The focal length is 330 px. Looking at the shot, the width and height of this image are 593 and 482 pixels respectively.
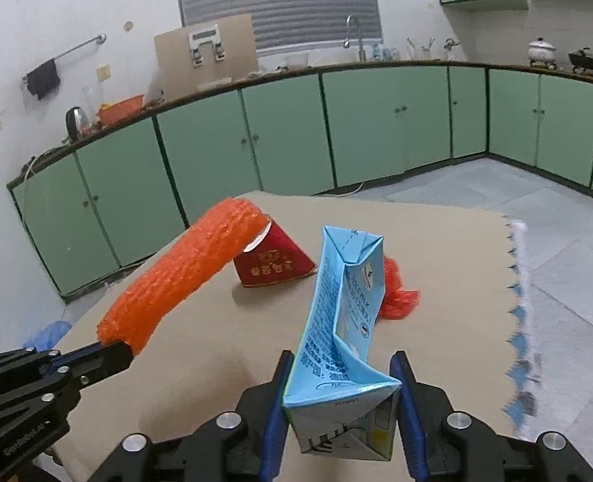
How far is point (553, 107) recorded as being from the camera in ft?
4.896

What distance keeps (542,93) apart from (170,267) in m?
2.379

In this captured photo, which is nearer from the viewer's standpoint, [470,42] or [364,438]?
[364,438]

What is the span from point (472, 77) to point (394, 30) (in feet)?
2.391

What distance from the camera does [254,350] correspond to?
303 mm

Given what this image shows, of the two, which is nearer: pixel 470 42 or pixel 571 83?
pixel 571 83

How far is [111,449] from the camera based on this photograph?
0.726 feet

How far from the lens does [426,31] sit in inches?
85.95

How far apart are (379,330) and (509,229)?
0.257 m

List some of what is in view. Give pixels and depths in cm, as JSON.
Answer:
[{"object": "bench", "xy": [449, 276], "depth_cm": 33.2}, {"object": "carton", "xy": [343, 318], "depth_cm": 14.6}]

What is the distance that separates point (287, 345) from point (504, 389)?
0.652ft

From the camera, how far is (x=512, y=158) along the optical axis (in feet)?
6.544

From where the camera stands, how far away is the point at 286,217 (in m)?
0.558

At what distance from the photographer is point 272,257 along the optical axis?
36.6 centimetres

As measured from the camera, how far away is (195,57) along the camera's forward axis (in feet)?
5.029

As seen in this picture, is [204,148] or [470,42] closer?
[204,148]

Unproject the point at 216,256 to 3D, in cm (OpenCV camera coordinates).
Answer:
(-4.8, 0.9, 18.9)

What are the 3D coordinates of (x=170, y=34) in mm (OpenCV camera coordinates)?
(-728, -1143, 1427)
